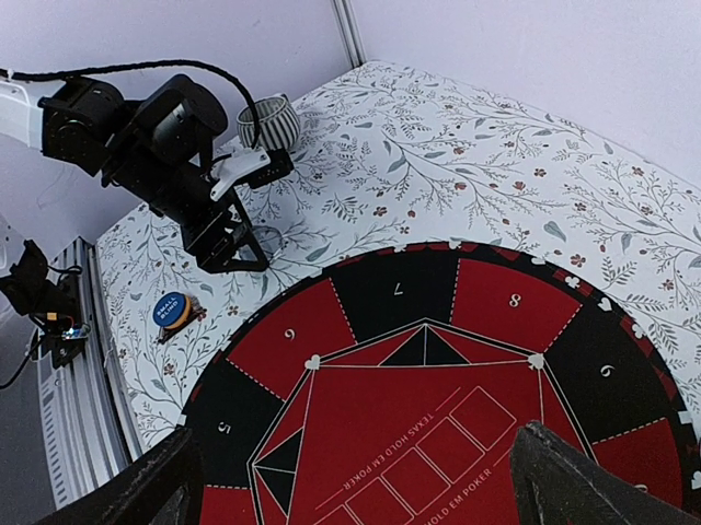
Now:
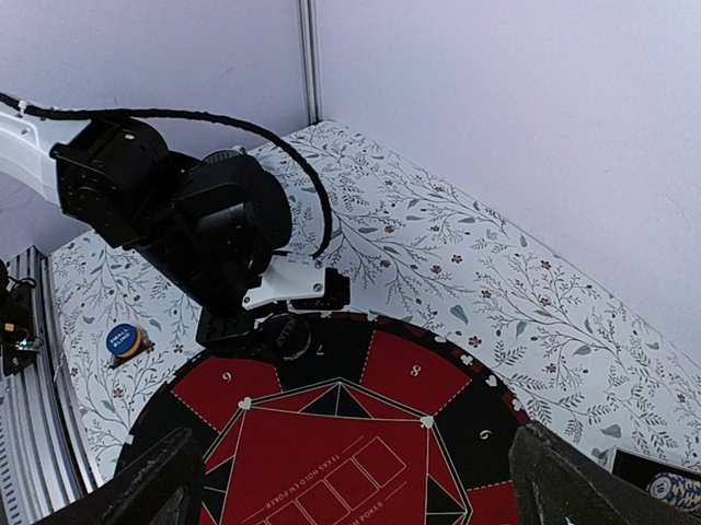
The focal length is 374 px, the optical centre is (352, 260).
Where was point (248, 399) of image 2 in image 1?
[316, 358]
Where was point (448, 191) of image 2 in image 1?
[515, 107]
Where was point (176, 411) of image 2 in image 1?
[233, 381]
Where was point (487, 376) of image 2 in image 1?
[600, 299]
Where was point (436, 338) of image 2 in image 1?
[533, 260]
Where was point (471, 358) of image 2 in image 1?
[577, 279]
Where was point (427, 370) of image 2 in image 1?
[528, 298]
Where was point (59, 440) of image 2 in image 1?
[110, 429]
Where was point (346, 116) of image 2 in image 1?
[390, 53]
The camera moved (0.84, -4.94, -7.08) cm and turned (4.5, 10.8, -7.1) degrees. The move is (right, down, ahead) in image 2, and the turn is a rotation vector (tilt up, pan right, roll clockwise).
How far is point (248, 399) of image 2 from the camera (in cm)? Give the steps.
In image 1: (316, 358)
Lens distortion: too large to triangulate
Estimated depth ≈ 39.5 cm
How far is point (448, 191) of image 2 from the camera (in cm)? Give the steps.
In image 1: (515, 107)
Lens distortion: too large to triangulate
Estimated depth ≈ 65.5 cm
